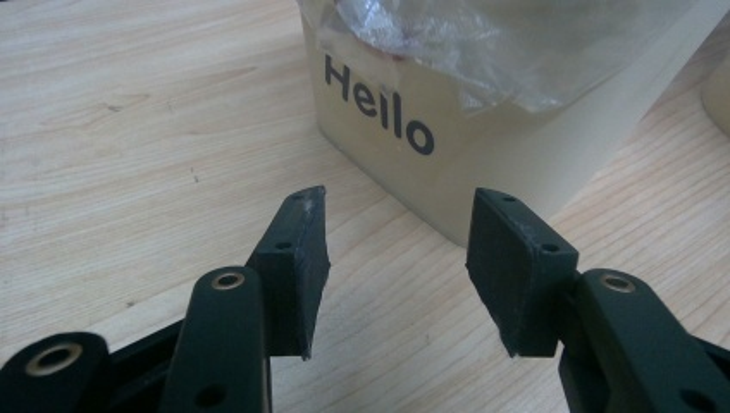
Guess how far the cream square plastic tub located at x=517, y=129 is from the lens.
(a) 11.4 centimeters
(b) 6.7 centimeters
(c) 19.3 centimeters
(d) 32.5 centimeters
(a)

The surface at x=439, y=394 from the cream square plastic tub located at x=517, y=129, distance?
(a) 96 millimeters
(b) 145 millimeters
(a)

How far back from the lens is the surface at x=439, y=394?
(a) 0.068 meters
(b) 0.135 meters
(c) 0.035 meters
(b)

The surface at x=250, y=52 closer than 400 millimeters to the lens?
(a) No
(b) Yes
(b)

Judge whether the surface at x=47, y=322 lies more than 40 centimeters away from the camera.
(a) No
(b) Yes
(a)

